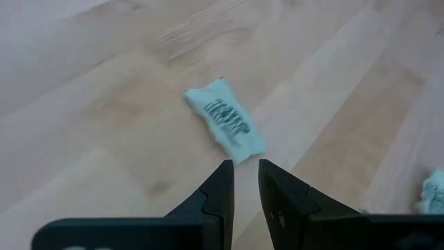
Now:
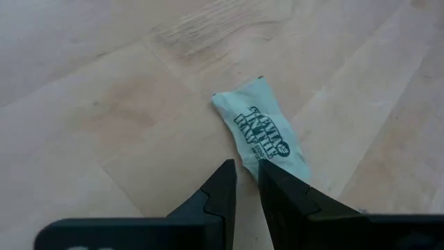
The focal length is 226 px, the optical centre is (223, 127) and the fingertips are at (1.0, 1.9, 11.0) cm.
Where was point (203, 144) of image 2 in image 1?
[179, 127]
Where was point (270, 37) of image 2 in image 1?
[239, 43]
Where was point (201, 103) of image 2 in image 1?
[178, 97]
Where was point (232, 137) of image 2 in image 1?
[204, 120]
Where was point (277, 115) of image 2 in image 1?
[236, 104]
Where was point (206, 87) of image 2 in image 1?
[182, 84]
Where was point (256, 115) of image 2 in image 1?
[221, 104]
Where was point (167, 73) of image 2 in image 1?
[152, 74]
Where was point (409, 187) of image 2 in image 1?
[356, 164]
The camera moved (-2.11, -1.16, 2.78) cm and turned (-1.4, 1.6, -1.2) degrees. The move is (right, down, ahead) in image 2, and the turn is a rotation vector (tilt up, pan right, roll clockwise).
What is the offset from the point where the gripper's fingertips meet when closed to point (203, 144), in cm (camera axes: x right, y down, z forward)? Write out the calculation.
Match in image 1: (179, 127)
Lens distortion: small
Corrected for the turn = (179, 127) rotated by (1.4, -1.6, 1.2) degrees = (172, 120)
Shift in x = 172 - 203 = -31 px
Pixels from centre = 172 - 223 = -51 px
Depth = (focal length * move right - pixels from centre * move ahead) / shift = (226 * (-2.11) - (-51) * 2.78) / (-31) = (-476.86 - (-141.78)) / (-31) = -335.08 / (-31) = 10.8 cm
Right of the camera = (x - centre x) * depth / focal length = (203 - 223) * 10.8 / 226 = -1.0 cm
Down from the camera = (y - centre y) * depth / focal length = (144 - 127) * 10.8 / 226 = 0.8 cm
Offset = (right, down, depth) - fingertips = (-1.0, 0.8, 10.8) - (1.0, 1.9, 11.0) = (-2.0, -1.1, -0.2) cm
Between the fingers? maybe
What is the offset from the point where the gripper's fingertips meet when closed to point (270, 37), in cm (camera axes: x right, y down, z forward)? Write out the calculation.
Match in image 1: (239, 43)
Lens distortion: small
Corrected for the turn = (239, 43) rotated by (1.4, -1.6, 1.2) degrees = (235, 37)
Shift in x = 235 - 270 = -35 px
Pixels from centre = 235 - 223 = 12 px
Depth = (focal length * move right - pixels from centre * move ahead) / shift = (226 * (-2.11) - 12 * 2.78) / (-35) = (-476.86 - 33.36) / (-35) = -510.22 / (-35) = 14.6 cm
Right of the camera = (x - centre x) * depth / focal length = (270 - 223) * 14.6 / 226 = 3.0 cm
Down from the camera = (y - centre y) * depth / focal length = (37 - 127) * 14.6 / 226 = -5.8 cm
Offset = (right, down, depth) - fingertips = (3.0, -5.8, 14.6) - (1.0, 1.9, 11.0) = (2.0, -7.7, 3.6) cm
Between the fingers? no
